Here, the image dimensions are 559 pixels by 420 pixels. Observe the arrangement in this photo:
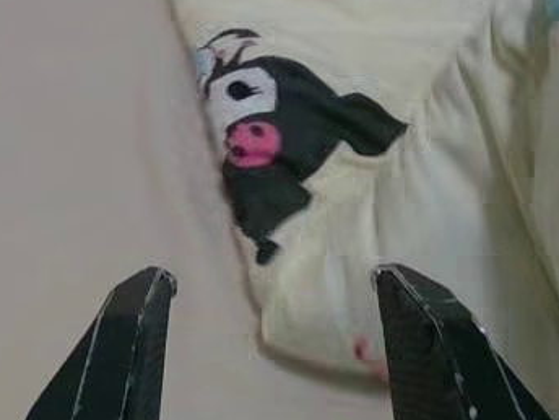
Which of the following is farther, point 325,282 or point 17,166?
point 17,166

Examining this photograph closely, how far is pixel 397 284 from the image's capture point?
10.6 cm

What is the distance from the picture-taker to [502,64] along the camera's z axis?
0.360m

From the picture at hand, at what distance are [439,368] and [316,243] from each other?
318 mm

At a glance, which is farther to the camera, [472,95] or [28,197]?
[28,197]

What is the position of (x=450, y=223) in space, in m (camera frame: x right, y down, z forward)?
(0.091, 0.007, 0.366)

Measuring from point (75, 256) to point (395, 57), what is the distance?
304mm

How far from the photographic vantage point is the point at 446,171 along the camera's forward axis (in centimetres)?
37.2

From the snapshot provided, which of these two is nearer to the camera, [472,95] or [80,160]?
[472,95]

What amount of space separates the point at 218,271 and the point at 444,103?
7.19 inches

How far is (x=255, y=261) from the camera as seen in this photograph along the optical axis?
417mm

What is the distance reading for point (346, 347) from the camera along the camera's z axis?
15.23 inches

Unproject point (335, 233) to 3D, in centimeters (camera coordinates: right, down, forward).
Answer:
(3.2, 1.4, 40.1)

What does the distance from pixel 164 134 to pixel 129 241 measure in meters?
0.126

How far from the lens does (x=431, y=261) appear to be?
1.199ft

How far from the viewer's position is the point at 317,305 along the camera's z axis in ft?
1.259

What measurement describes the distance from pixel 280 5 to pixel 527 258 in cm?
37.3

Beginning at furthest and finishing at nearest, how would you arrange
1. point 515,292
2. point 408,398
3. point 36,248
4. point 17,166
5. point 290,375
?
1. point 17,166
2. point 36,248
3. point 290,375
4. point 515,292
5. point 408,398

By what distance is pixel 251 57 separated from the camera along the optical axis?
0.545 metres

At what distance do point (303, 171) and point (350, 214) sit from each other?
0.224 ft

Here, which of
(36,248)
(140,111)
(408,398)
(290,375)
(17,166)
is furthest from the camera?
(140,111)

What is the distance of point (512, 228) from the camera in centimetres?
35.5

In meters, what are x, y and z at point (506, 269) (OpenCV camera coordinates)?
(0.117, 0.031, 0.354)
